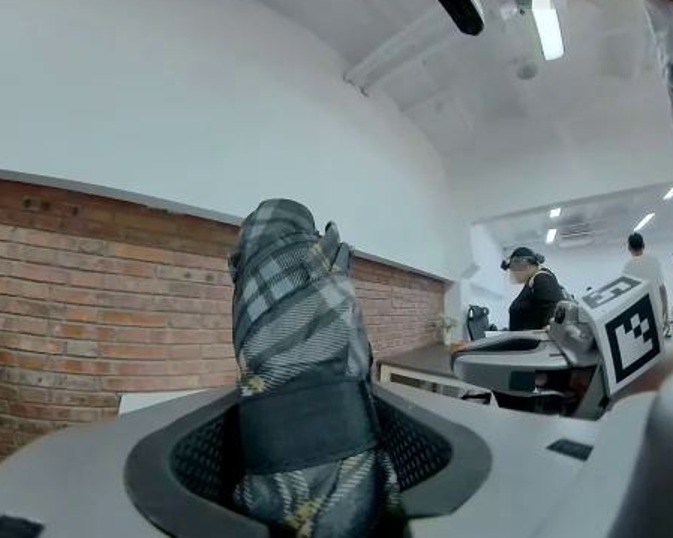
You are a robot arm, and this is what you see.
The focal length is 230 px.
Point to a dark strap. <305, 423>
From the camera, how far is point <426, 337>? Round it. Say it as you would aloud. two hundred twenty-six centimetres
